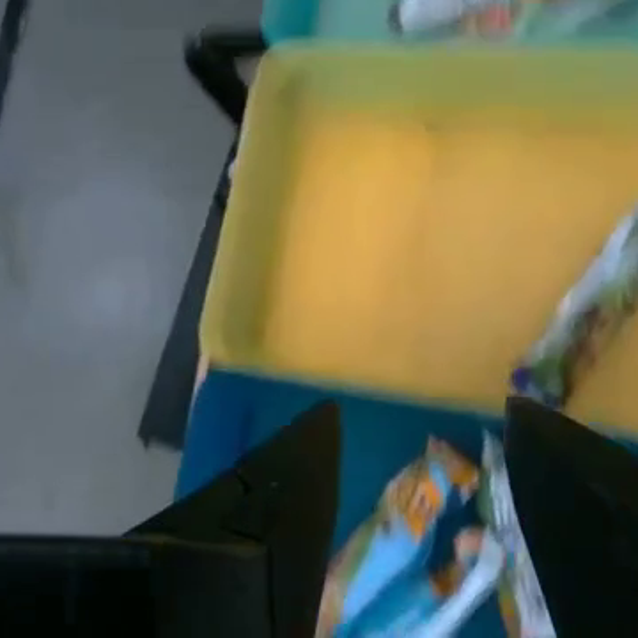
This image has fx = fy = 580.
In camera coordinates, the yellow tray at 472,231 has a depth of 14 inches.
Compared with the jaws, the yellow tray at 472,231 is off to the right.
